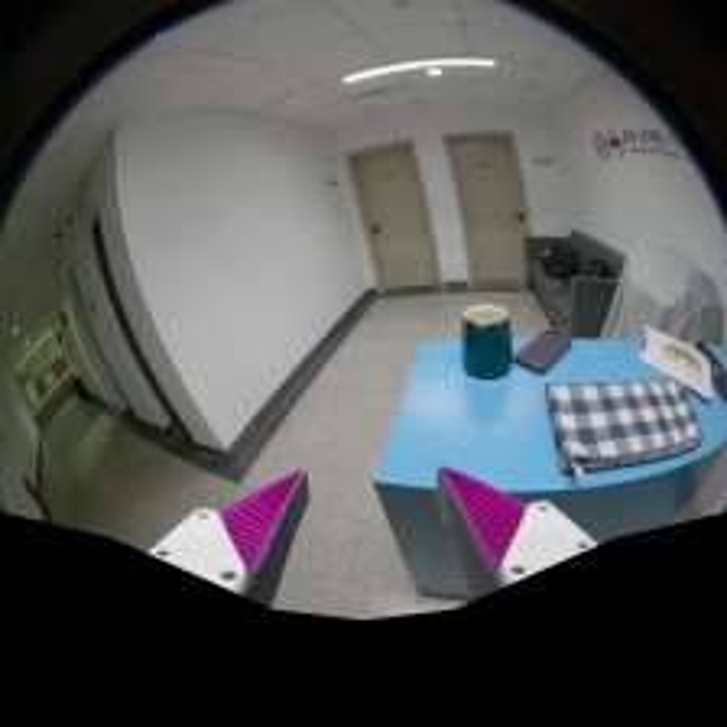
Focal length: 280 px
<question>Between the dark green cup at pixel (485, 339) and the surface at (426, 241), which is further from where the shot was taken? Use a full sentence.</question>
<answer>Out of the surface at (426, 241) and the dark green cup at pixel (485, 339), the one further from the camera is the surface at (426, 241).</answer>
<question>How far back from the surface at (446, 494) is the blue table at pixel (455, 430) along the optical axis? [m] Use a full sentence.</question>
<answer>Taking the surface at (446, 494) as the reference, the blue table at pixel (455, 430) is farther away by 0.30 m.</answer>
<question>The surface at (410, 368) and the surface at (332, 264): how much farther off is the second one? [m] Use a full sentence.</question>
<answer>The depth gap between the surface at (410, 368) and the farther surface at (332, 264) is 0.85 m.</answer>
